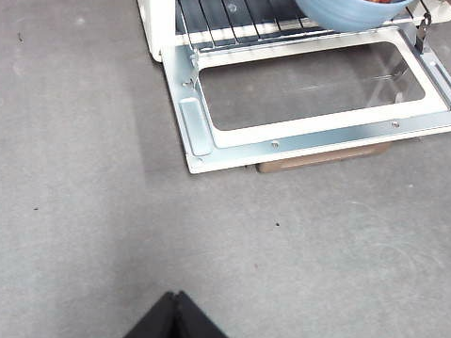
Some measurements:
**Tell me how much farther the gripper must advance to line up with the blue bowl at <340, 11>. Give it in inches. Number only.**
12.0

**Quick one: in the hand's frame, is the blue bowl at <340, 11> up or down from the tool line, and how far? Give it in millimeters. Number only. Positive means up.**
+111

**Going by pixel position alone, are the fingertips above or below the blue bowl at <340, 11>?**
below

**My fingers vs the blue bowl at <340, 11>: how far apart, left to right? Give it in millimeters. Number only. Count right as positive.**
+146

